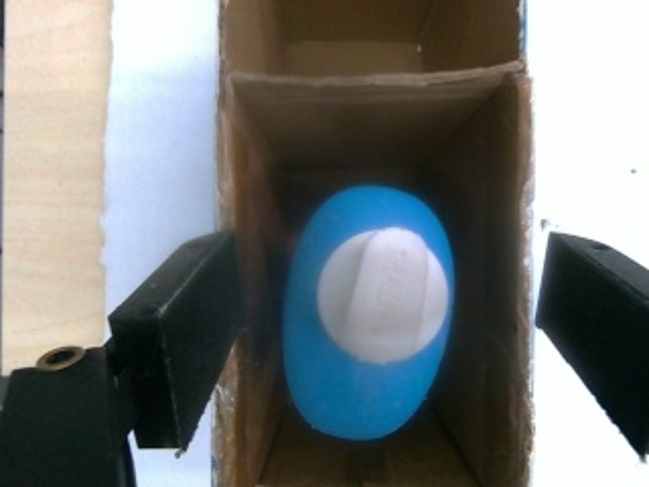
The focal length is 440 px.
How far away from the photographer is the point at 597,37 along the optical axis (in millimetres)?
305

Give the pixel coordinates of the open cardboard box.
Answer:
[252,203]

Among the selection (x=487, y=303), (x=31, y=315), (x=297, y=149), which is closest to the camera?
(x=487, y=303)

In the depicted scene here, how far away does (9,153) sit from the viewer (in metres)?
0.334

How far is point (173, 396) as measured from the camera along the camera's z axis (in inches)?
2.94

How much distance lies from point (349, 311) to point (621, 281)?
0.056 metres

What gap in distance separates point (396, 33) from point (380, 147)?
11.6cm

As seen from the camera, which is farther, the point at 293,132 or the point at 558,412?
the point at 558,412

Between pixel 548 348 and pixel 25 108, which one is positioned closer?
pixel 548 348

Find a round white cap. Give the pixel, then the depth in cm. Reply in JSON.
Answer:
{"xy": [384, 295], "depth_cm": 10.2}

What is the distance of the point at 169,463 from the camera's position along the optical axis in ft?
0.982

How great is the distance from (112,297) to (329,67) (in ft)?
0.719

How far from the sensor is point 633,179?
0.978ft

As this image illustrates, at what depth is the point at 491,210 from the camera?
0.157 metres

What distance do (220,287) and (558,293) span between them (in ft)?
0.248

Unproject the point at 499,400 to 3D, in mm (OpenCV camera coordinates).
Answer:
(59, 53, 145)

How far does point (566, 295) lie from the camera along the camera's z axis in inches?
3.67

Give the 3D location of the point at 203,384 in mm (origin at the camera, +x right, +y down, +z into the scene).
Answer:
(-23, 27, 87)

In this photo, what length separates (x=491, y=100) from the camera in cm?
15.8
